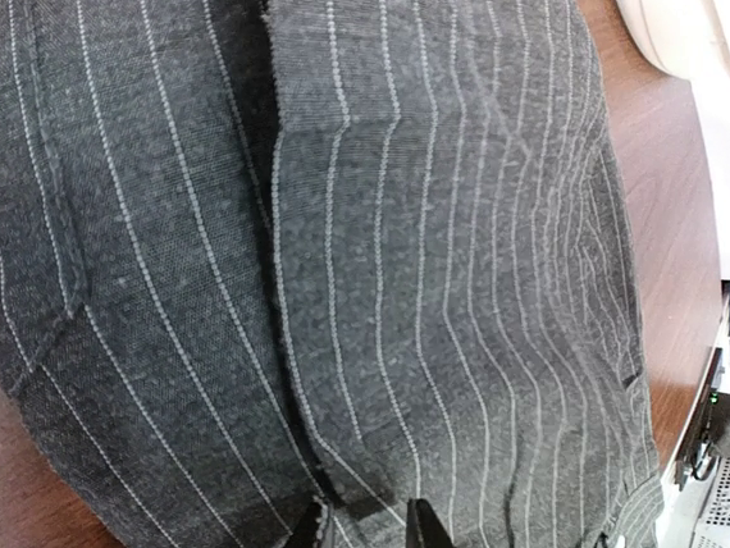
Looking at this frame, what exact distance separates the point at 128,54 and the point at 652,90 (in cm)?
35.1

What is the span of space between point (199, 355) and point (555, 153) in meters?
0.128

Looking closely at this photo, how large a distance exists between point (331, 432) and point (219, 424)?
0.085 feet

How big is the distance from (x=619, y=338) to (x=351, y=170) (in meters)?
0.176

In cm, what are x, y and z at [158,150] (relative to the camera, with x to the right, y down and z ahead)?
(-3.5, -2.1, 6.6)

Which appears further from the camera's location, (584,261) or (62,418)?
(584,261)

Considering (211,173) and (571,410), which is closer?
(211,173)

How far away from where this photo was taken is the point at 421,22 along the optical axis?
87 mm

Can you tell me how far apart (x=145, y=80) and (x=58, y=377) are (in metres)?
0.053

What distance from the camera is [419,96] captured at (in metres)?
0.090

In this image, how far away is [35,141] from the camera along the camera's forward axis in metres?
0.054

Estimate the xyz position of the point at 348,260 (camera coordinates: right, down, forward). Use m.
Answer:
(-0.003, -0.003, 0.090)

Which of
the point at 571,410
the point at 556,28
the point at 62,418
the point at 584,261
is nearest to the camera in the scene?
the point at 62,418

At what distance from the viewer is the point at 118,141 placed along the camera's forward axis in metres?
0.062

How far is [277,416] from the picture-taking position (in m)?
0.084

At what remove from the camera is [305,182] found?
0.081 meters

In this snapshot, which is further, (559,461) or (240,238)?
(559,461)

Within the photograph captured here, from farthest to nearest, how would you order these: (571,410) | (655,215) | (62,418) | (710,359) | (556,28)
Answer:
(710,359) → (655,215) → (571,410) → (556,28) → (62,418)

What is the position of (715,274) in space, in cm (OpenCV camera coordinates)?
(43.3, -0.5, 41.2)

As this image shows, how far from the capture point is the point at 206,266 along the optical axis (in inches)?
2.87

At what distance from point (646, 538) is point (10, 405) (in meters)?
0.356

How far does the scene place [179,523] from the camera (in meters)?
0.072

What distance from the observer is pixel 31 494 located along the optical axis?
0.065 m
